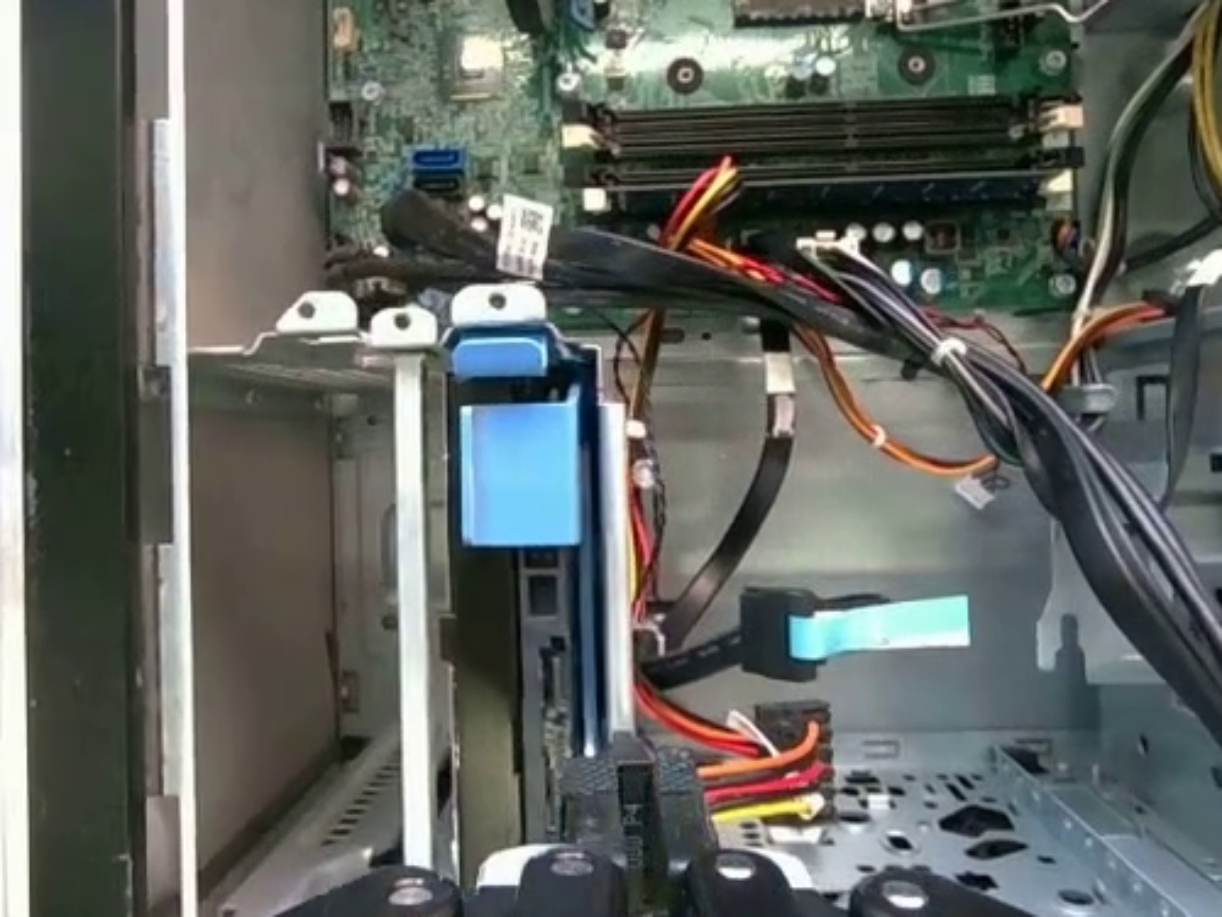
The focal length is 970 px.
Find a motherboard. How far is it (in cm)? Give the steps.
Position in the image: (585, 8)
Endpoints: (328, 64), (1076, 64)
Apparent size = 1076 - 328 = 748 px
True size ≈ 24.5 cm
Depth = focal length * true size / apparent size = 970 * 24.5 / 748 = 31.8 cm
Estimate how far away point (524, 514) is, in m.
0.18
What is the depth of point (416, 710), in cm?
18.1
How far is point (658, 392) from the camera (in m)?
0.33
